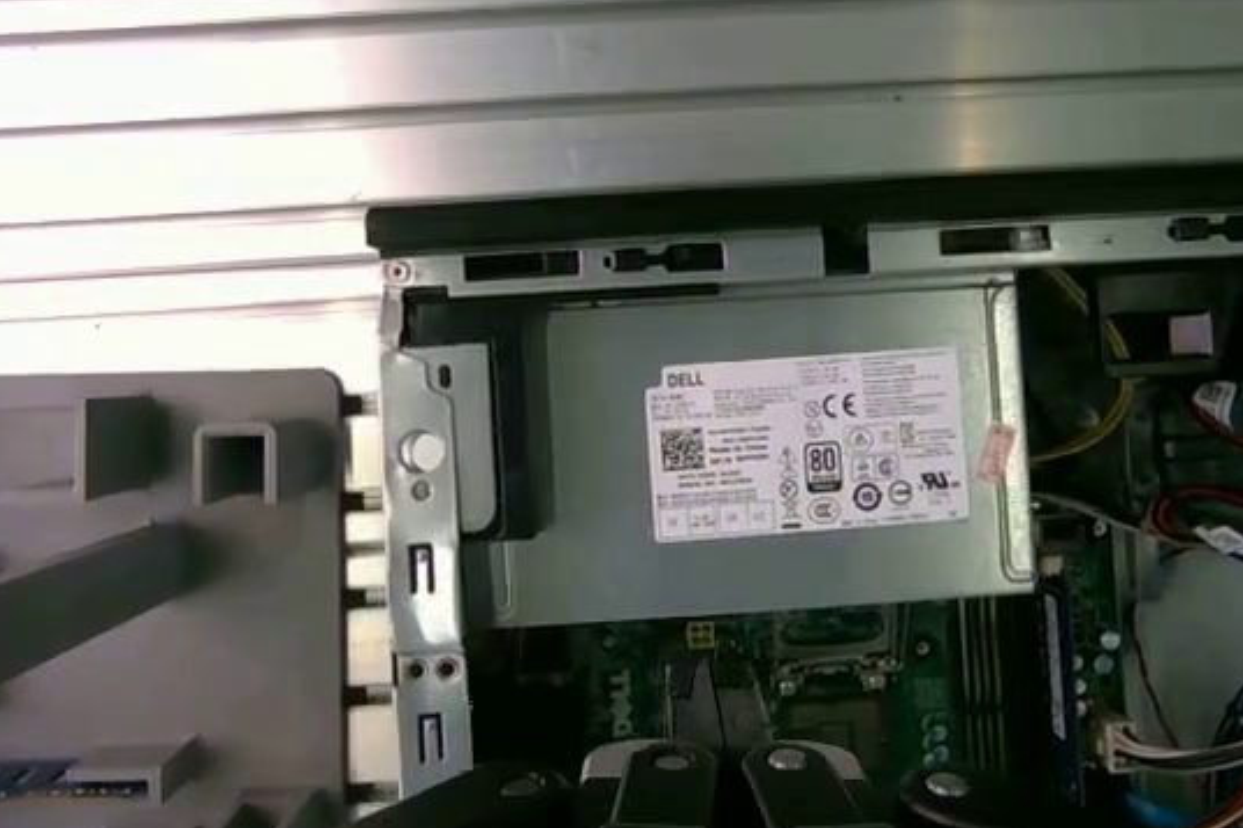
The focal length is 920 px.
Operator: Is the breadth of the labelled power supply smaller than 0.2 meters?
(1) No (2) Yes
Robot: (2)
Operator: How long is the labelled power supply in reality?
(1) 0.099 meters (2) 0.151 meters
Robot: (2)
Operator: i need the depth for the labelled power supply
(1) 0.118 meters (2) 0.224 meters
Robot: (2)
Operator: Give an estimate of the distance between the labelled power supply seen at (775, 467) and the tray seen at (128, 580).
(1) 0.133 meters (2) 0.037 meters (3) 0.070 meters (4) 0.251 meters
Robot: (4)
